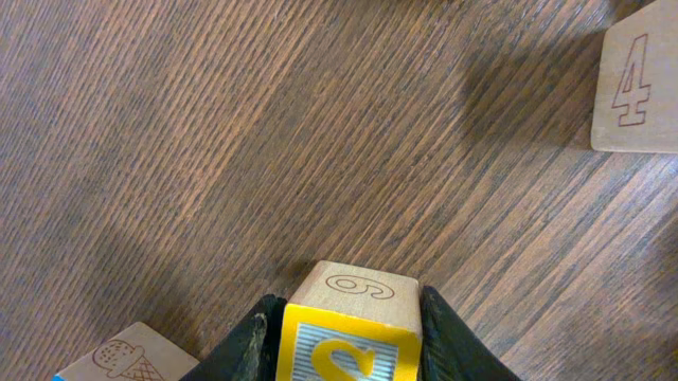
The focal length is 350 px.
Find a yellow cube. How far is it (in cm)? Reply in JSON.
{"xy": [352, 322], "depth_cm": 7.6}
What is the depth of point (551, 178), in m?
0.095
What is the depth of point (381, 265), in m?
0.107
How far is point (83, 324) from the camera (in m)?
0.134
